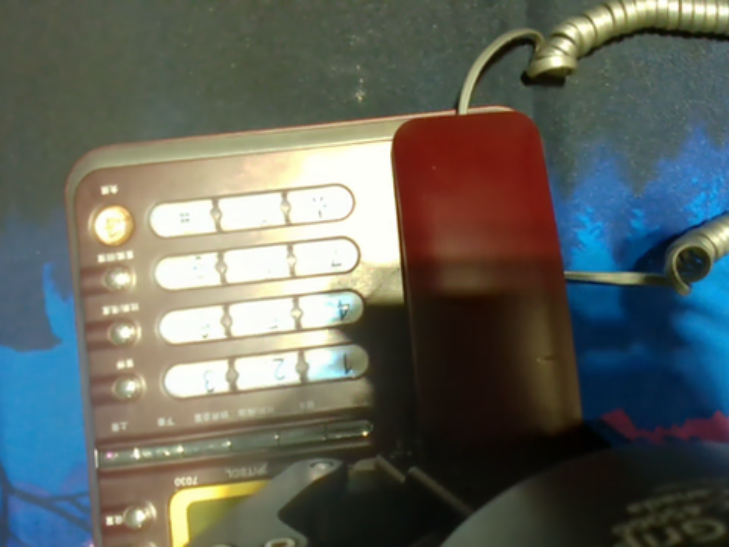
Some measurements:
**Tell me the distance between the camera and pixel (606, 164). Answer in a sentence.**
Its depth is about 26.8 centimeters.

**Estimate depth: pixel (113, 208). Answer in a sentence.**
I'd say 24.0 centimeters.

**How far is pixel (445, 52) from where the picture was taken? Answer in a sentence.**
I'd say 26.2 centimeters.

**From where this photo was taken, how far away is pixel (67, 465)? Answer in a sentence.**
It's about 27.9 centimeters away.

**In this picture, how far from the camera is pixel (290, 163)? Tell me briefly.**
Estimated at 24.1 centimeters.

